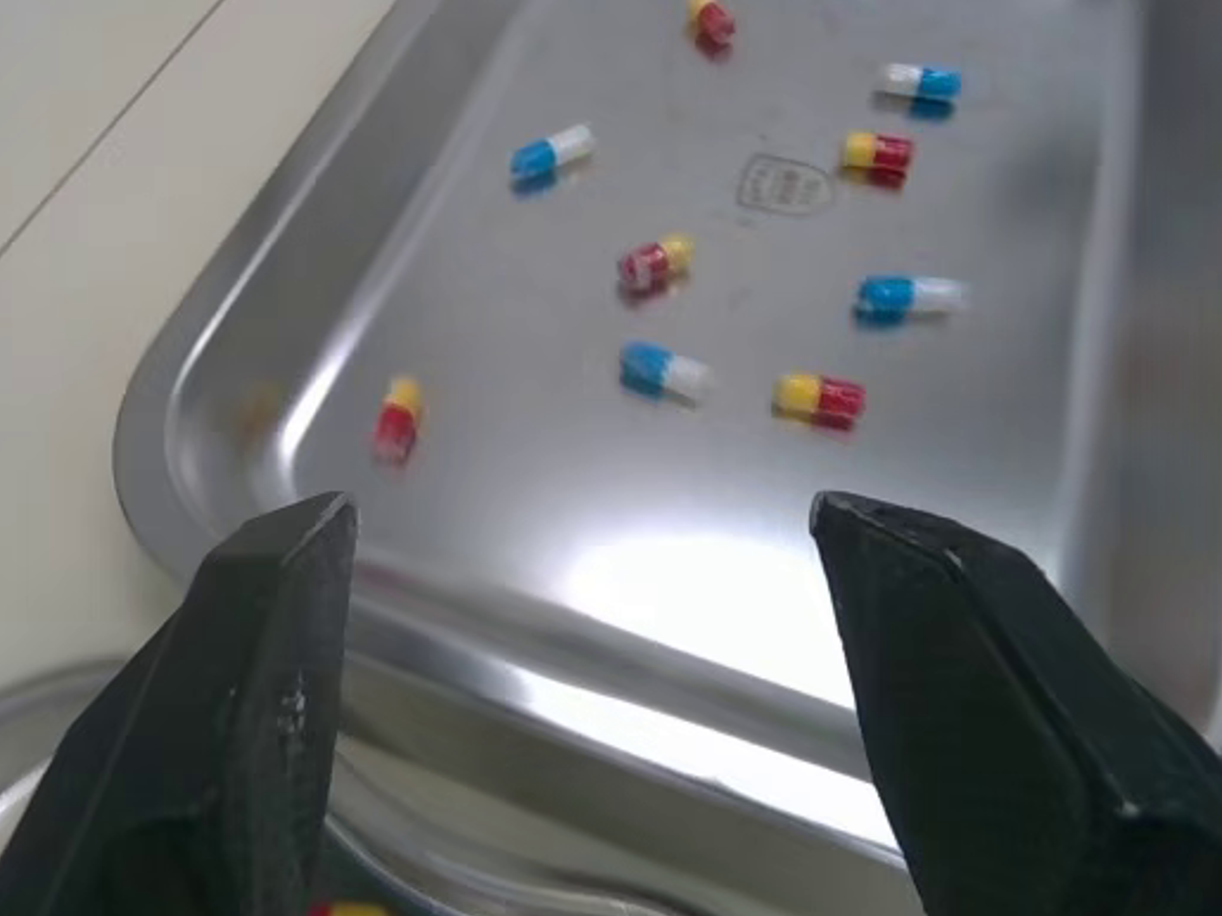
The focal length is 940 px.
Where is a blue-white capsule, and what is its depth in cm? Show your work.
Pixel: (549, 153)
Edges: (510, 170), (591, 137)
Apparent size = sqrt((591 - 510)**2 + (170 - 137)**2) = 87 px
Actual size ~ 2.3 cm
Distance from the camera = focal length * actual size / apparent size = 940 * 2.3 / 87 = 24.9 cm
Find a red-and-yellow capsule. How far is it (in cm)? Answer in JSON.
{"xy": [402, 406], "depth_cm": 20.0}
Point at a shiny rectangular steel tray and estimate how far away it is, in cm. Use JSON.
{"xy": [592, 568], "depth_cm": 17.9}
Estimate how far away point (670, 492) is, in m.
0.187
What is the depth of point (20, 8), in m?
0.295
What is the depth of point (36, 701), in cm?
15.0
